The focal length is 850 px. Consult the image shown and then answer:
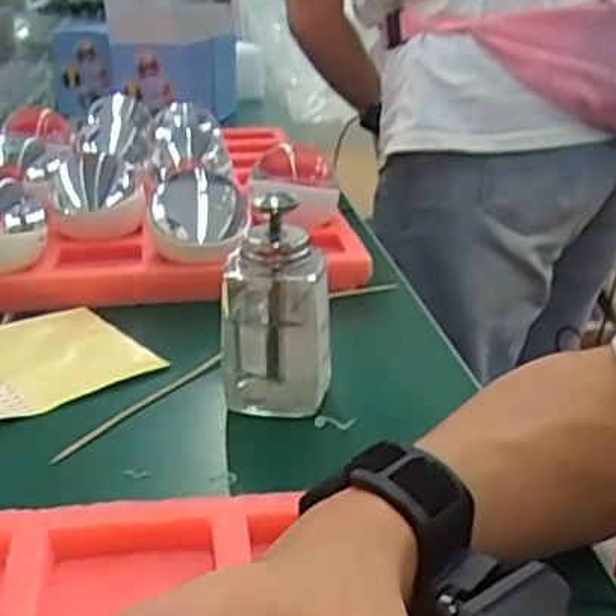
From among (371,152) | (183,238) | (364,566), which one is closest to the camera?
(364,566)

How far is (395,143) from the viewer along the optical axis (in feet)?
2.966

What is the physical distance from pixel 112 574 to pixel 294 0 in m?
0.889

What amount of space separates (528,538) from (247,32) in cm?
183.2

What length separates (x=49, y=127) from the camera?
0.874m

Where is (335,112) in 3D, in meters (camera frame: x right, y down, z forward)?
(0.060, -0.433, 1.884)

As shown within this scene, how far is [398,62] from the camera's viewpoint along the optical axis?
0.956 m

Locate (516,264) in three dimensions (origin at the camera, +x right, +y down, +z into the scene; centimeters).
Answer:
(22.5, -4.7, 92.3)

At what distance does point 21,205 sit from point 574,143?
53.9cm

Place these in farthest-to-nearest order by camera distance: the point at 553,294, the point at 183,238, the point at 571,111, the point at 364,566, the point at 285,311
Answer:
the point at 553,294
the point at 571,111
the point at 183,238
the point at 285,311
the point at 364,566

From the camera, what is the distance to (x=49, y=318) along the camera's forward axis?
59.5 cm

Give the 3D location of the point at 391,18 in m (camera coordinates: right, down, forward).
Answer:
(0.094, -0.328, 0.968)

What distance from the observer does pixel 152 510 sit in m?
0.350

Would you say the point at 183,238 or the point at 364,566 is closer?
the point at 364,566

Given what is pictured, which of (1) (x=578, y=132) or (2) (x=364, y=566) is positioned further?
(1) (x=578, y=132)

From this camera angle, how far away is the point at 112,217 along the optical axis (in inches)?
26.61

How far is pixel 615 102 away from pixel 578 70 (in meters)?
0.047

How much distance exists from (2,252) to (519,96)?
0.509 meters

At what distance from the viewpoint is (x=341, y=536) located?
0.774 ft

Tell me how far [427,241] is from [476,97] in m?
0.152

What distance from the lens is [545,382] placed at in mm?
379

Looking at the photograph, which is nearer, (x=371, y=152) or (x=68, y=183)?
(x=68, y=183)

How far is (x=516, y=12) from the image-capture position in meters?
0.872
